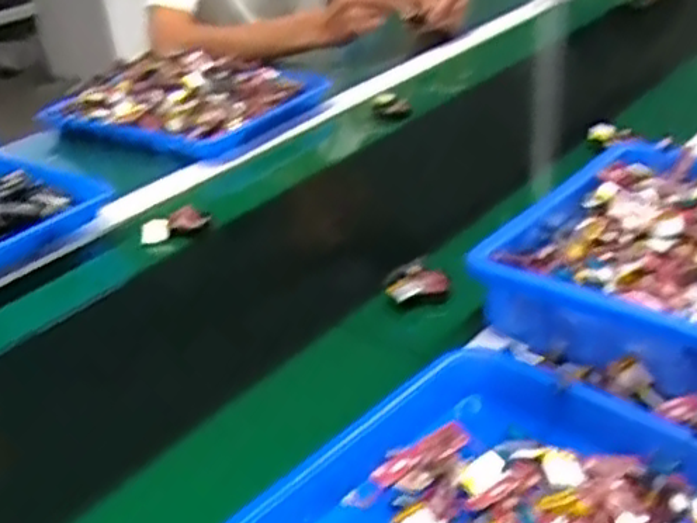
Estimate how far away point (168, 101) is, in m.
1.031
